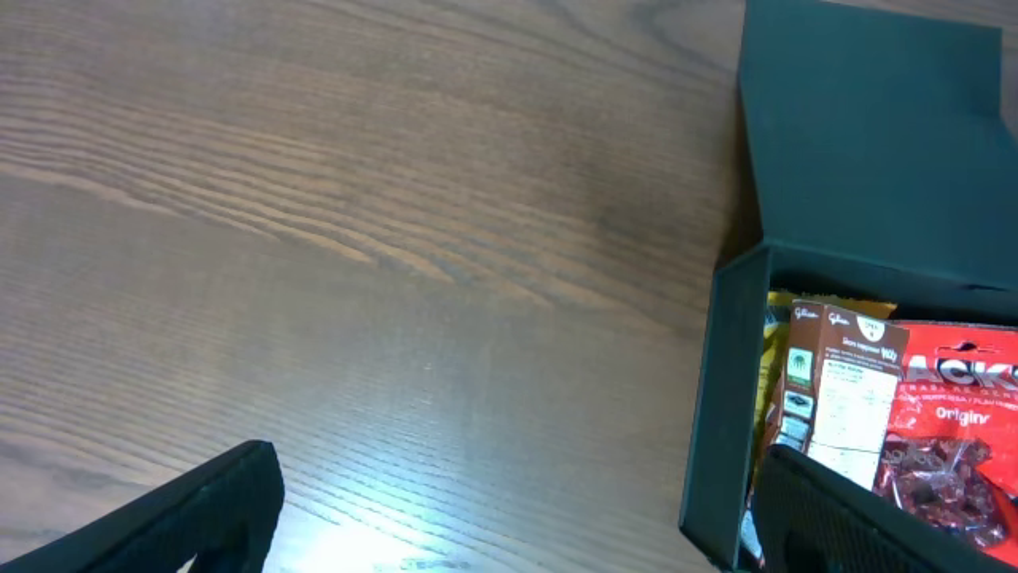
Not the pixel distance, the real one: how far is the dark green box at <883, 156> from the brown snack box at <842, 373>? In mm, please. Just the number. 167
